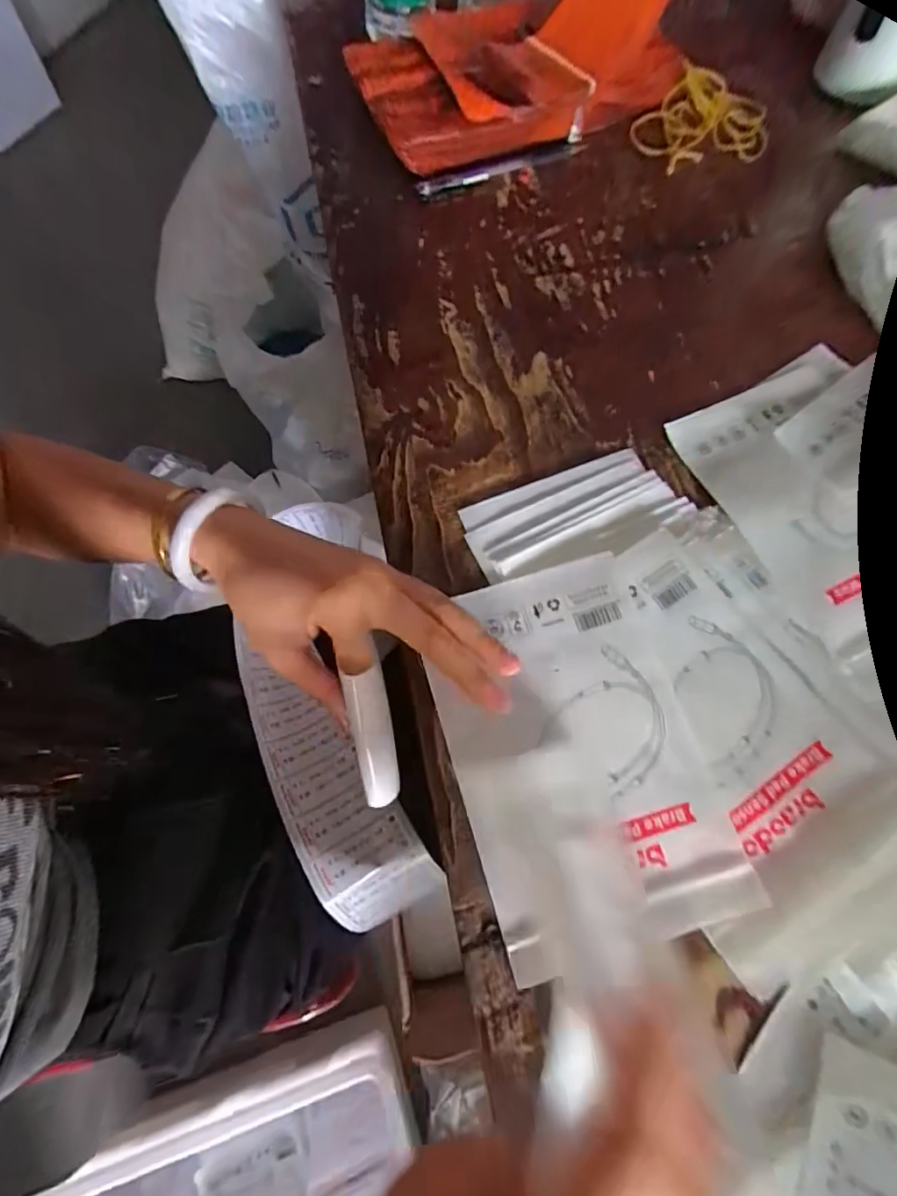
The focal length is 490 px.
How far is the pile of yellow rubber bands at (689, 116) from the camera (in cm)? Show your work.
Opposite edges: (667, 94), (755, 161)
True size ≈ 9.7 cm
Size in pixels = √((755 - 667)² + (161 - 94)²) = 111 px
Depth = focal length · true size / size in pixels = 490 · 9.7 / 111 = 42.8 cm
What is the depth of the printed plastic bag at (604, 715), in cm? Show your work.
Opposite edges: (547, 568), (673, 939)
True size ≈ 21.3 cm
Size in pixels = √((673 - 547)² + (939 - 568)²) = 392 px
Depth = focal length · true size / size in pixels = 490 · 21.3 / 392 = 26.6 cm
